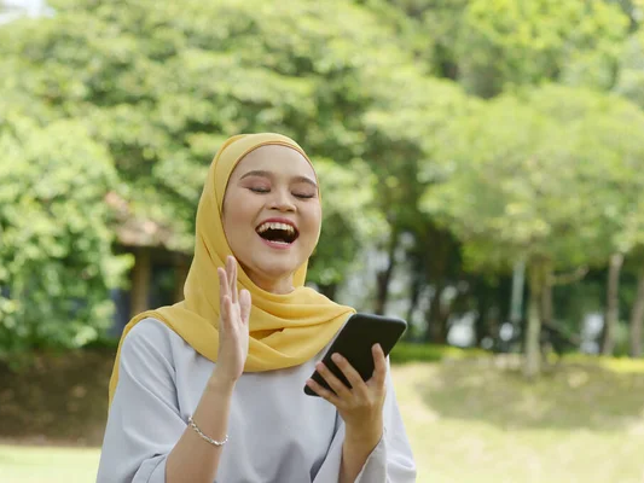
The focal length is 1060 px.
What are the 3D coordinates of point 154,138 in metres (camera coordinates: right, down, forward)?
(-2.86, -1.76, 18.15)

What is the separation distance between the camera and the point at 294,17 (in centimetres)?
1894

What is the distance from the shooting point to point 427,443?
17091 mm

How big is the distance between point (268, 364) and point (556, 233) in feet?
53.2

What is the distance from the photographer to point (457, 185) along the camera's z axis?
18.4 meters

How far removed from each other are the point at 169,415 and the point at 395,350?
18.9m

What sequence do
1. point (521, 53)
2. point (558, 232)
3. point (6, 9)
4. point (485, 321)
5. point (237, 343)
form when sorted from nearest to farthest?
point (237, 343)
point (6, 9)
point (558, 232)
point (521, 53)
point (485, 321)

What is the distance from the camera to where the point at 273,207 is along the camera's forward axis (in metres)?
2.38

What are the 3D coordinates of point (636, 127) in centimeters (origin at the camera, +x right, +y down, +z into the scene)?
(514, -187, 1740)

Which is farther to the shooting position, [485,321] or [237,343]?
[485,321]

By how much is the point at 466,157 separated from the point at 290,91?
10.6 feet

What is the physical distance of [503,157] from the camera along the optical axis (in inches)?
701

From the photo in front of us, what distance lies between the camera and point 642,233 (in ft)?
56.4

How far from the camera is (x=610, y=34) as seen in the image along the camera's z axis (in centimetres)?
2285

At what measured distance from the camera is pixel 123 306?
2631 centimetres

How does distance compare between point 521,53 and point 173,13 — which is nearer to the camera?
point 173,13

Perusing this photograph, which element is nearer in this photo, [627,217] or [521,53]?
[627,217]

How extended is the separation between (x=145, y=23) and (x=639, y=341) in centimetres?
1186

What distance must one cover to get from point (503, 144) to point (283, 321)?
1572 cm

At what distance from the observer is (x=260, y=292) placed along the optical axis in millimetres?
2328

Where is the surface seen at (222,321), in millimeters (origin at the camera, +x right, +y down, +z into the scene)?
(-192, 156, 2067)

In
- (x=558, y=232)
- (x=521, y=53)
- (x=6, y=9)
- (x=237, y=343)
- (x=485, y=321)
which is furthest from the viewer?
(x=485, y=321)

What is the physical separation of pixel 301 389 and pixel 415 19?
23.0 m
